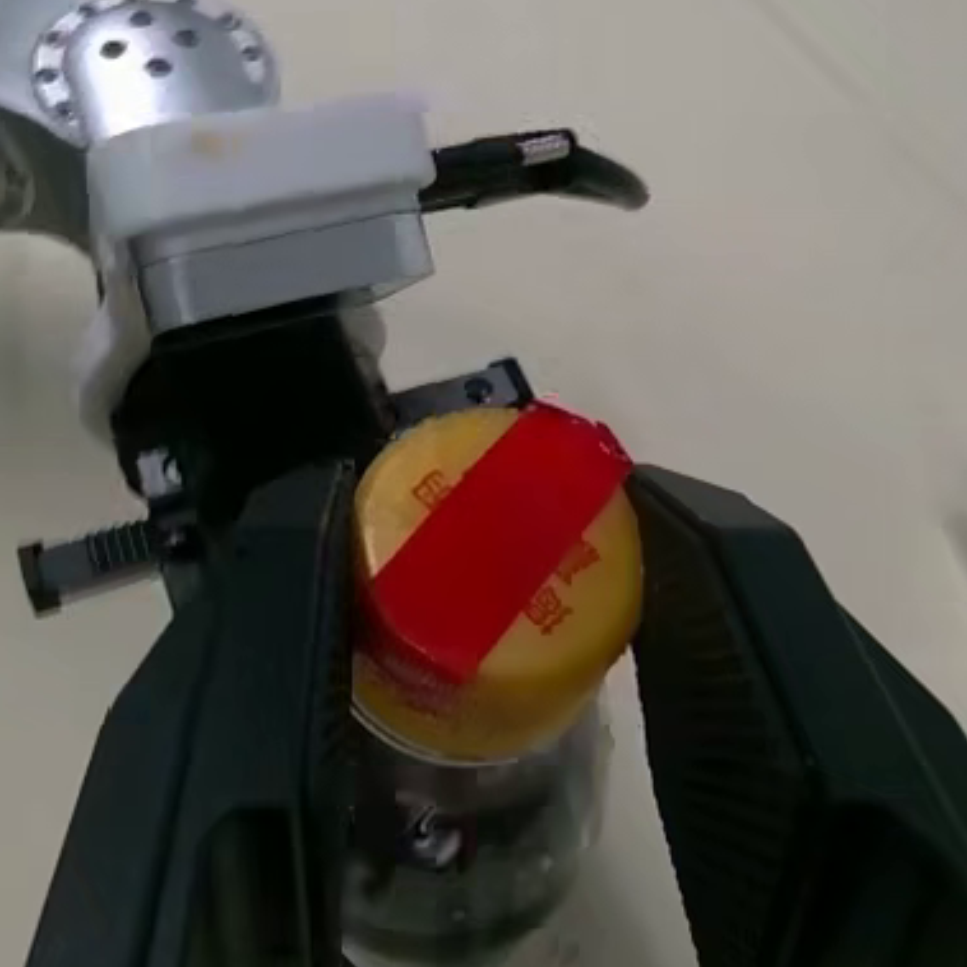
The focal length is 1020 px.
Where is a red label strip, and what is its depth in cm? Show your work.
Location: (496, 531)
Edges: (445, 493), (547, 578)
Size in the image = sqrt((547 - 445)**2 + (578 - 493)**2) = 133 px
Real size ~ 1.1 cm
Depth = focal length * real size / size in the image = 1020 * 1.1 / 133 = 8.4 cm
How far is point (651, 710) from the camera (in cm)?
8.6
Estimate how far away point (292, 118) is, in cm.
14.5
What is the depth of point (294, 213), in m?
0.144
